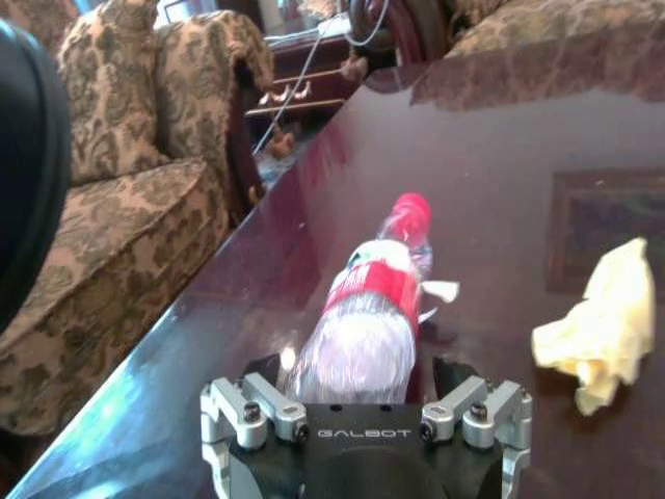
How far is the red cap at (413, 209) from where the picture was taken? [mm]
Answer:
271
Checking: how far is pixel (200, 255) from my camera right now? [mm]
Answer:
825
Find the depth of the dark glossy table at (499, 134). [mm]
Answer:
426
